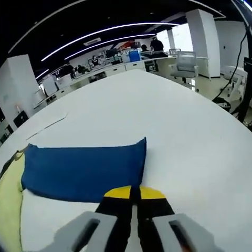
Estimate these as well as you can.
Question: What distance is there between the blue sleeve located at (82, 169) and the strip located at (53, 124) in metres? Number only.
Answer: 0.348

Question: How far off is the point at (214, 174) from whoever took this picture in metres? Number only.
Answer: 0.102

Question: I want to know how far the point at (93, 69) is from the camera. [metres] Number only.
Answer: 4.307

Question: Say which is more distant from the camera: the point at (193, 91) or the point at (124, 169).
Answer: point at (193, 91)

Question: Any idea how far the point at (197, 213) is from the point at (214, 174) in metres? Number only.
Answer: 0.059

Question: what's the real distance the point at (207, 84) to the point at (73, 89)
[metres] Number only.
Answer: 3.205

